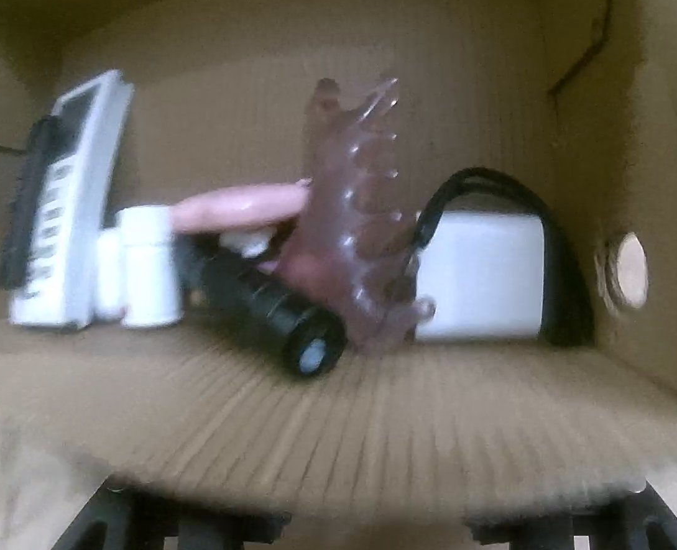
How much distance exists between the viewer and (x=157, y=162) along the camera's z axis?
157 mm

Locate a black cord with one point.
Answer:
(554, 232)

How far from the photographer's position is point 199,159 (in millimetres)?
153

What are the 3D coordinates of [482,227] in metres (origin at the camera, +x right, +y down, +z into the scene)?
(0.044, -0.015, 0.113)

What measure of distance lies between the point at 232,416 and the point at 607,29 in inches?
5.62

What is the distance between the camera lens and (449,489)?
0.154ft

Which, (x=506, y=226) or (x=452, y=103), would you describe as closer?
(x=506, y=226)

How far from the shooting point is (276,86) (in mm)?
146

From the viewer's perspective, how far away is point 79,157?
134 mm

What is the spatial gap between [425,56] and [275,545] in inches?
7.66

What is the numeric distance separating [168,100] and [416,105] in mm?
114

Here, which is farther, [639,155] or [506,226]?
[506,226]

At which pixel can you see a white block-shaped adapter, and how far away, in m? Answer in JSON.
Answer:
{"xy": [480, 279], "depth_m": 0.112}

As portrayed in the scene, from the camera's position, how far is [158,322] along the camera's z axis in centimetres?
13.8

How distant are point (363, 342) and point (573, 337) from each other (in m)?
0.068

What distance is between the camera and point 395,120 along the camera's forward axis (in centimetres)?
13.7

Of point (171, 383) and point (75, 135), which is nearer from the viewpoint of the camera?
point (171, 383)

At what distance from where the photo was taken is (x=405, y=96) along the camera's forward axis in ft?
0.445

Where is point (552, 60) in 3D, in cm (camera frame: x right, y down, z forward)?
(8.3, -8.8, 11.8)
